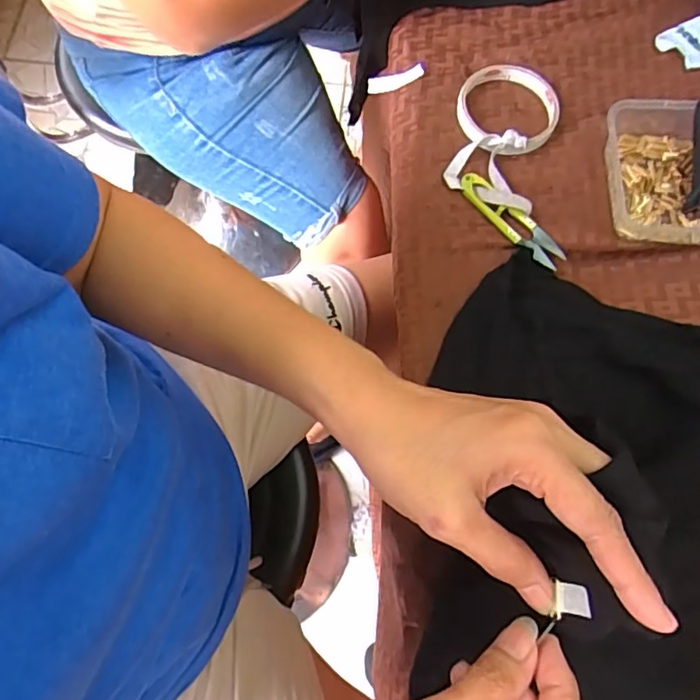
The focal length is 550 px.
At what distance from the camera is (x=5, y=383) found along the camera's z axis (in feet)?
0.758

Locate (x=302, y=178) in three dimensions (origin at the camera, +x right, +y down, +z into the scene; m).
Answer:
(-0.056, -0.205, 0.658)

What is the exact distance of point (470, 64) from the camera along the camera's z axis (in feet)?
1.604

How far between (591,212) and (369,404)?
303 millimetres

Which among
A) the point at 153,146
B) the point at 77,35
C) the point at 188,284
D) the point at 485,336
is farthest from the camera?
the point at 153,146

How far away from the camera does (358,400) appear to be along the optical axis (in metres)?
0.251

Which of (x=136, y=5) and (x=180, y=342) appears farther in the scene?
(x=136, y=5)

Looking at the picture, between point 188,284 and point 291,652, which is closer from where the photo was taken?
point 188,284

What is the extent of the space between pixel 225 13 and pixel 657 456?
460 millimetres

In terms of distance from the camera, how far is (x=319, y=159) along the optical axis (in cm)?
65.9

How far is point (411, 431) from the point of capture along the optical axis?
0.238m

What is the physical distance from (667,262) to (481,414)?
311 mm

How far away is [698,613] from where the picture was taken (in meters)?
0.360

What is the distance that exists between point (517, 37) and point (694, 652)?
0.506m

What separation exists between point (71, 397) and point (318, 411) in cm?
11.3

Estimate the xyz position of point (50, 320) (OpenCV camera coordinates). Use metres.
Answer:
(-0.139, -0.014, 0.257)

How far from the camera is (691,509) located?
0.373 m

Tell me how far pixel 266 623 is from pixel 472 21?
0.579 meters

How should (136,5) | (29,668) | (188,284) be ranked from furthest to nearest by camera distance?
(136,5) → (188,284) → (29,668)

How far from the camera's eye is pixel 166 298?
30.4 centimetres

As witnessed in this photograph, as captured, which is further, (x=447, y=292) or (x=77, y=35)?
(x=77, y=35)

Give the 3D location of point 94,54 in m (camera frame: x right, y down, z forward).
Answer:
(-0.294, -0.340, 0.634)

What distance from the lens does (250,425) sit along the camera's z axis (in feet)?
1.726
